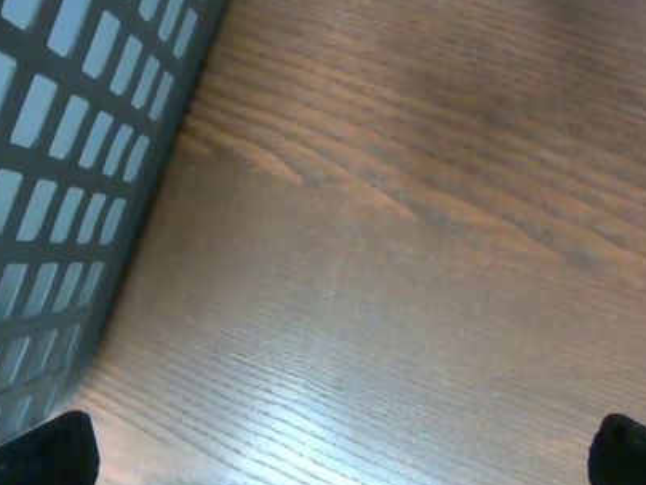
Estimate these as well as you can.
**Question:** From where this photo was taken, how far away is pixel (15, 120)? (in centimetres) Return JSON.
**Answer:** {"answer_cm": 20.2}

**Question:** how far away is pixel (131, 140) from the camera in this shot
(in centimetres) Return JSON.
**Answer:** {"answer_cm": 29.5}

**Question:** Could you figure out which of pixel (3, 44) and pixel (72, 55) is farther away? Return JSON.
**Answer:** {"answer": "pixel (72, 55)"}

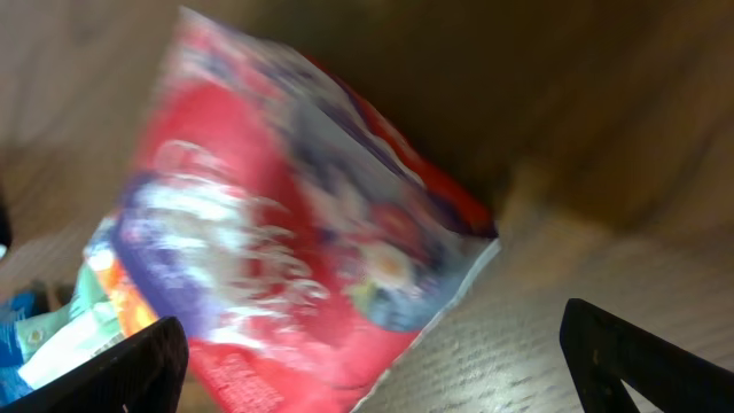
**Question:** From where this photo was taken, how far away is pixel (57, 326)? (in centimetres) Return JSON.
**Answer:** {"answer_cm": 25.5}

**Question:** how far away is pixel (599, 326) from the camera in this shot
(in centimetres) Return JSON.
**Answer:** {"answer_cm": 8.0}

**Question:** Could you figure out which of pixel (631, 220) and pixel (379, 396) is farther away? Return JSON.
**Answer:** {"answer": "pixel (379, 396)"}

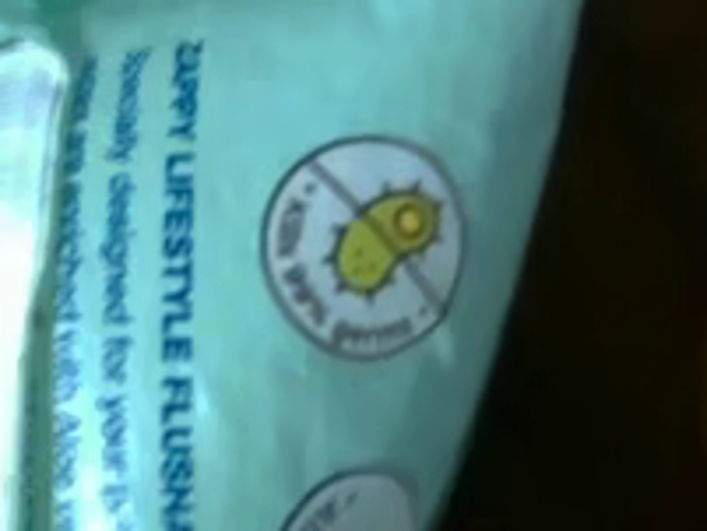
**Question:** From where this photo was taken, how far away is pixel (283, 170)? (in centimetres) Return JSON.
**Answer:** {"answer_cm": 6.7}

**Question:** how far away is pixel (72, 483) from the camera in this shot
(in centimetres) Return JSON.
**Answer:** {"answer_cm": 6.5}

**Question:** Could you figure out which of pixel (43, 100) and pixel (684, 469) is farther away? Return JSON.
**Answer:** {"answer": "pixel (684, 469)"}

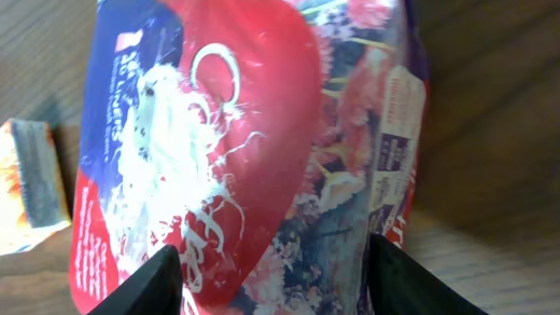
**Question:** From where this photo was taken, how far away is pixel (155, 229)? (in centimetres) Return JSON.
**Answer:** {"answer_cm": 9.6}

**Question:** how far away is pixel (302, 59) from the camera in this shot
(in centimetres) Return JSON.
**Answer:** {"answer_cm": 7.8}

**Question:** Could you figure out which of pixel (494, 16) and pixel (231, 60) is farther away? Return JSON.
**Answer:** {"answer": "pixel (494, 16)"}

